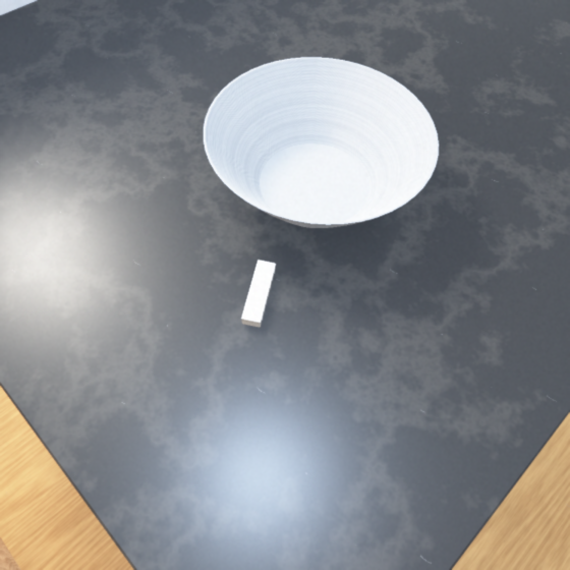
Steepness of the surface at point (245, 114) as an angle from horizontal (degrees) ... 55
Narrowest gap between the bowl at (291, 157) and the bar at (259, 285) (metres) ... 0.042
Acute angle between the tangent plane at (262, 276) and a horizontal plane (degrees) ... 0
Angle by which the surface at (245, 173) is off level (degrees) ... 53
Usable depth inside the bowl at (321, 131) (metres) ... 0.074
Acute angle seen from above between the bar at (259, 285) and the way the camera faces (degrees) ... 8
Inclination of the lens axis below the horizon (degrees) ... 59
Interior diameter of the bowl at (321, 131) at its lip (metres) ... 0.228
